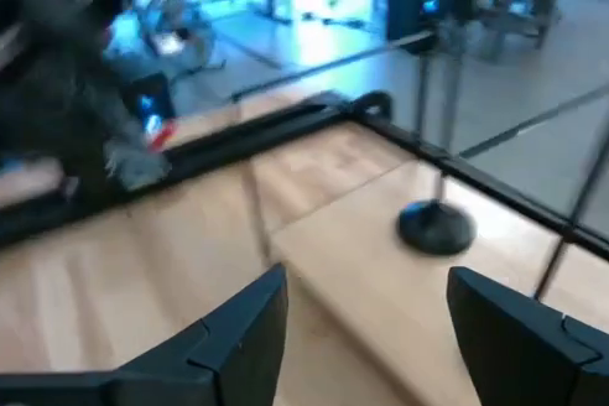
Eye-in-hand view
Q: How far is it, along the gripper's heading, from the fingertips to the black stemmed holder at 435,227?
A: About 0.222 meters
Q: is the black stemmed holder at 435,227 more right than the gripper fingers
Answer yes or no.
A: Yes
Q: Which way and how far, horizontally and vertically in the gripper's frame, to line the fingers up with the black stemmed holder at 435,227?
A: Right 0.070 meters, then down 0.069 meters
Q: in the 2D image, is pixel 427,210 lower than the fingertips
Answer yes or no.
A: No
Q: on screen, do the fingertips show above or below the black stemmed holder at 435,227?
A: Below
